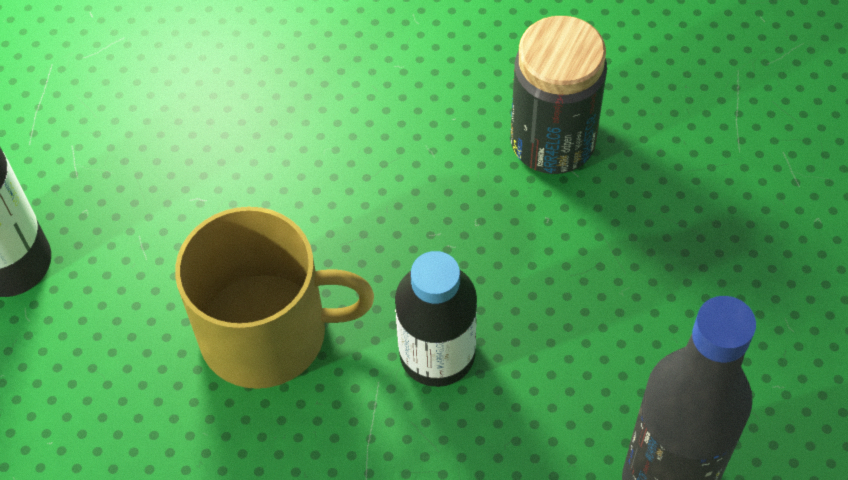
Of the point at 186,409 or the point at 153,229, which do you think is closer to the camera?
the point at 186,409

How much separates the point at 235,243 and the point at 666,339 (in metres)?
0.303

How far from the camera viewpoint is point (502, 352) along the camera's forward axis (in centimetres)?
97.3

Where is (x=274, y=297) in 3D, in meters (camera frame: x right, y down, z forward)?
(-0.105, 0.040, 0.993)

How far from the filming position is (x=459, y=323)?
89.3 centimetres

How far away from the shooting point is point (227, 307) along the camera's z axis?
0.990 metres

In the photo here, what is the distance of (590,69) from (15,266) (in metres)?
0.416

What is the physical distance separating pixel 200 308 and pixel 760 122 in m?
0.438

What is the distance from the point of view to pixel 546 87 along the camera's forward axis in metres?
0.953

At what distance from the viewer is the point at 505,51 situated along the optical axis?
3.614 ft

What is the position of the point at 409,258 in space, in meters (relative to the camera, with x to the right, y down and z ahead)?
(-0.010, 0.013, 1.011)

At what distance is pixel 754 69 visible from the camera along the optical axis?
1088mm

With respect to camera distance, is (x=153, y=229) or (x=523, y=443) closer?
(x=523, y=443)

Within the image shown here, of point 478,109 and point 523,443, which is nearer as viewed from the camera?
point 523,443

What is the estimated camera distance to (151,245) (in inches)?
40.18

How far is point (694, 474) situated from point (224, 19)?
53.3 centimetres

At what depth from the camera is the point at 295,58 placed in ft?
3.616
